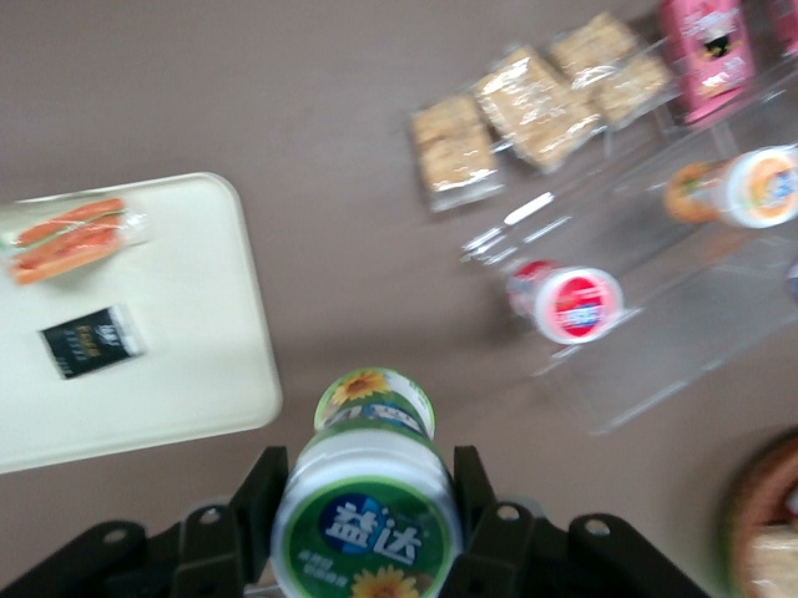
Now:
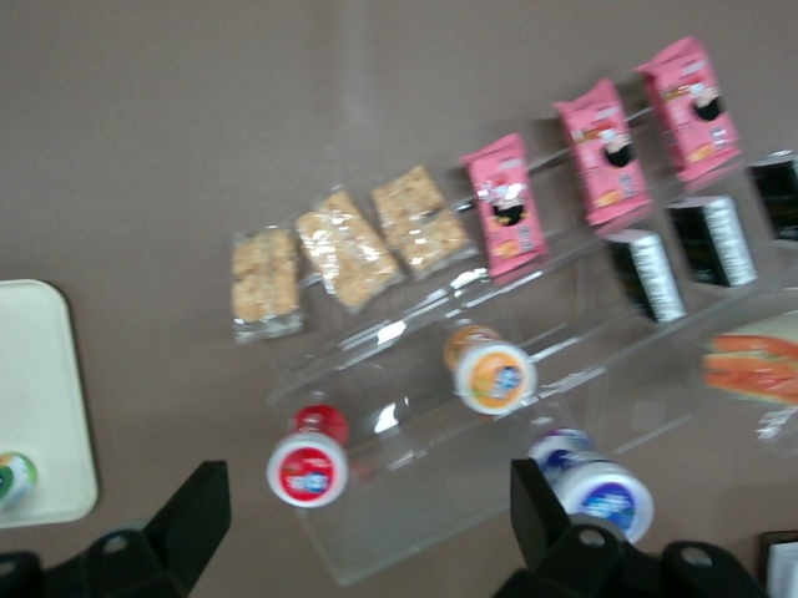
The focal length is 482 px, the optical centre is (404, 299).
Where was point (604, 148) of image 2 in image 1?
out of view
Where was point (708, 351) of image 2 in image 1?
out of view
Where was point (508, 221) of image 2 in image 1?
[714, 54]
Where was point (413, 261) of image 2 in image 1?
[614, 108]
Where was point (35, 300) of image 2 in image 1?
[204, 196]
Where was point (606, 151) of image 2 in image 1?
out of view
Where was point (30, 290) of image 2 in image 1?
[199, 186]
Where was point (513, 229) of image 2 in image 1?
[719, 63]
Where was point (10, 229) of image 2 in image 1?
[173, 123]
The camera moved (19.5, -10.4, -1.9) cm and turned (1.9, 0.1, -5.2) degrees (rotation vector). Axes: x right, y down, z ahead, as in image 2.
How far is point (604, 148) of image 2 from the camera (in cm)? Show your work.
Same point in image 1: out of view, so can't triangulate
Depth by eye: about 44.5 cm
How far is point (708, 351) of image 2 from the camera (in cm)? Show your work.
Same point in image 1: out of view, so can't triangulate
Depth by eye: about 38.3 cm
